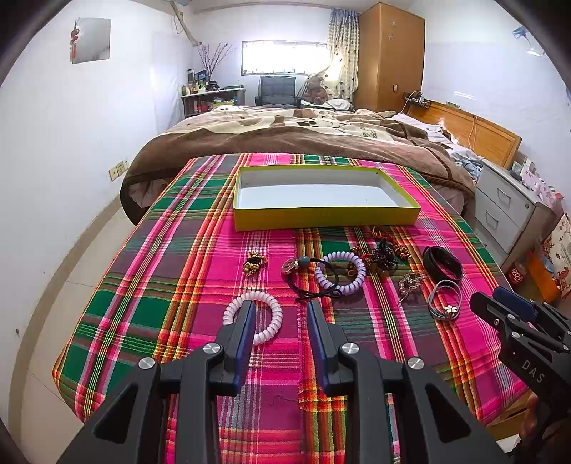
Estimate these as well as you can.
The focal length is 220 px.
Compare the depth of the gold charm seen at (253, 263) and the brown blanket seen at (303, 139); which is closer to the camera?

The gold charm is in front.

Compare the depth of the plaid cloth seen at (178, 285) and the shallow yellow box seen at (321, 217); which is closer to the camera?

The plaid cloth is in front.

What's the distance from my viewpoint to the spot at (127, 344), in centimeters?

The camera is 15.2 cm from the spot at (127, 344).

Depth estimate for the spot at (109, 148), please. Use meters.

It's about 1.094 m away.

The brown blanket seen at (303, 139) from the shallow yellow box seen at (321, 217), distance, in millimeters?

That's roughly 697 mm.

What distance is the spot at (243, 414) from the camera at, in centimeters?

Estimated at 12.5 cm.

